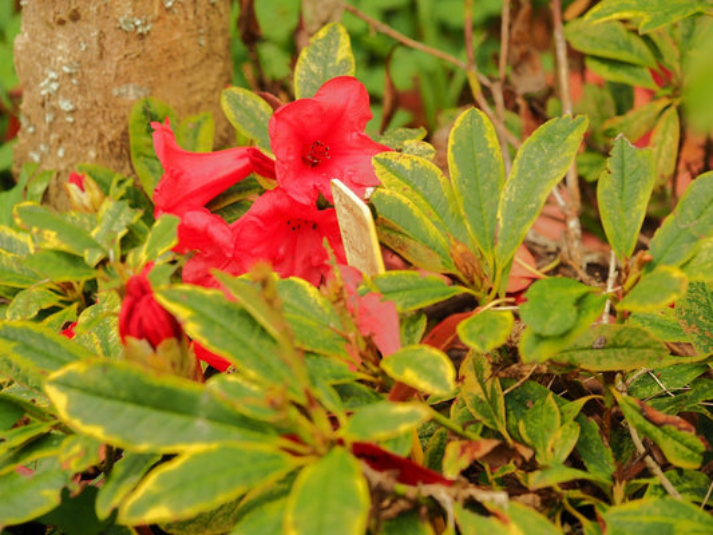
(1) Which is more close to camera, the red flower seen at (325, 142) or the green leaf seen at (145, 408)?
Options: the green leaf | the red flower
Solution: the green leaf
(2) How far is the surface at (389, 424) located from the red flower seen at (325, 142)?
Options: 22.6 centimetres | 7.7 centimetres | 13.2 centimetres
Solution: 22.6 centimetres
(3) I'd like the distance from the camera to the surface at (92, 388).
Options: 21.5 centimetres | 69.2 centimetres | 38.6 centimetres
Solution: 38.6 centimetres
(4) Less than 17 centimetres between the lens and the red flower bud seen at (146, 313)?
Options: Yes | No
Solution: No
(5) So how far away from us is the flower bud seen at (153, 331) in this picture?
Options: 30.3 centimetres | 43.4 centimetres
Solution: 43.4 centimetres
